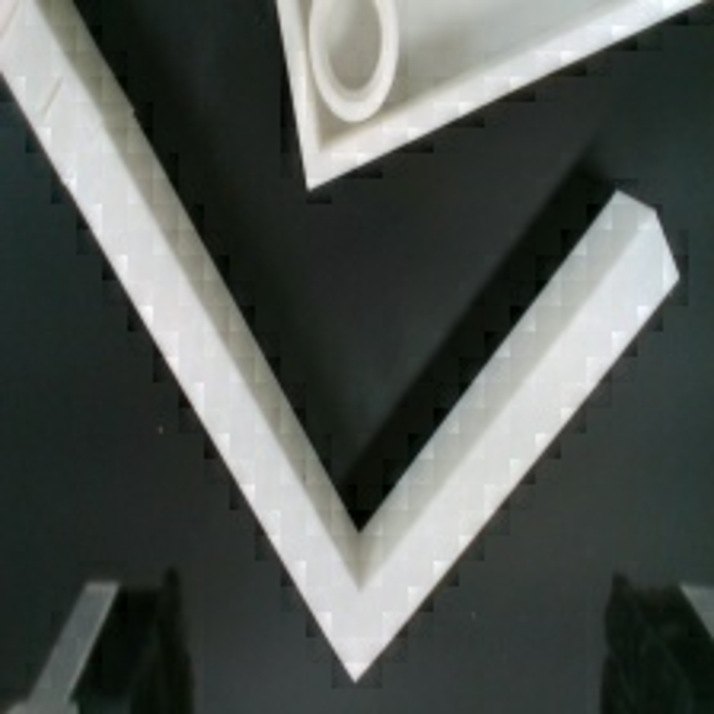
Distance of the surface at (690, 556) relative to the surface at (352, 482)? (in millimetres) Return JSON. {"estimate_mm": 176}
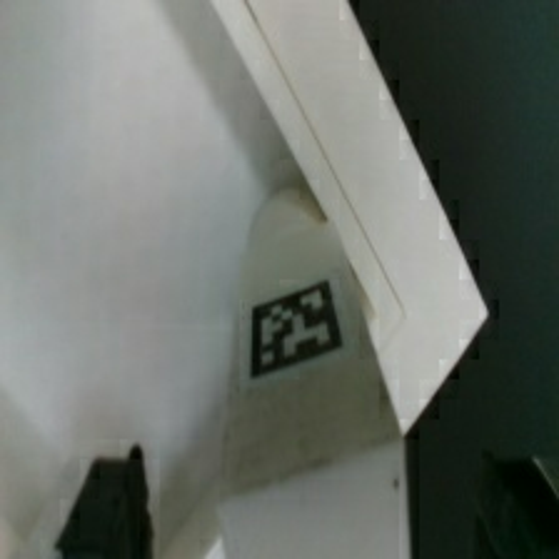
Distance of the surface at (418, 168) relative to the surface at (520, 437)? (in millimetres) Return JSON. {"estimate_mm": 107}
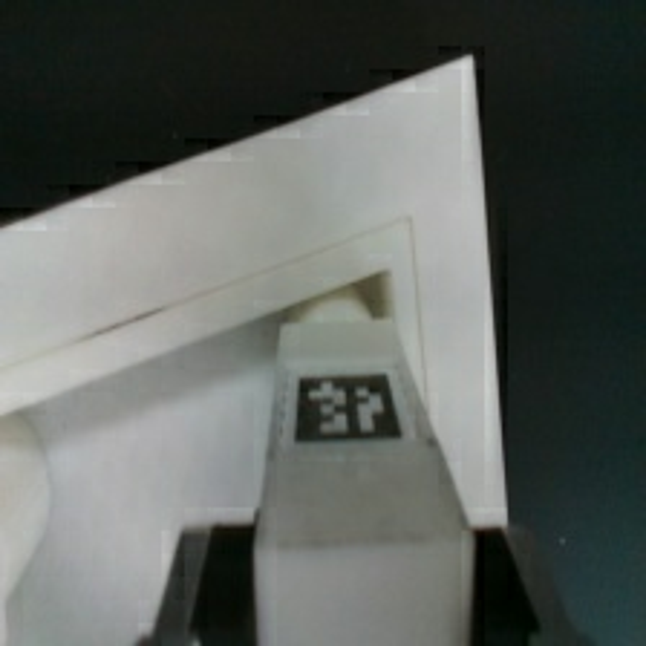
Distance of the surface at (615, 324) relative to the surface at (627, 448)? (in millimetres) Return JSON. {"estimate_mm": 29}
